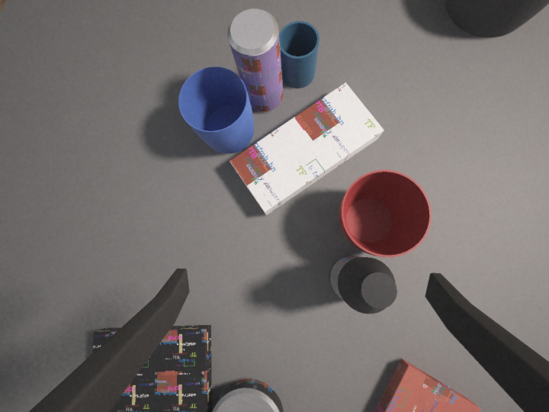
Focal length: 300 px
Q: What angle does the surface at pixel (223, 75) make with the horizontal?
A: 90 degrees
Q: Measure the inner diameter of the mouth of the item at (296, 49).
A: 1.8 inches
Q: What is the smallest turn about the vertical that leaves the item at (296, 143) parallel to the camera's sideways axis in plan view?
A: 34 degrees
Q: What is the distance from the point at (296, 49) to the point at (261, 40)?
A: 5.5 inches
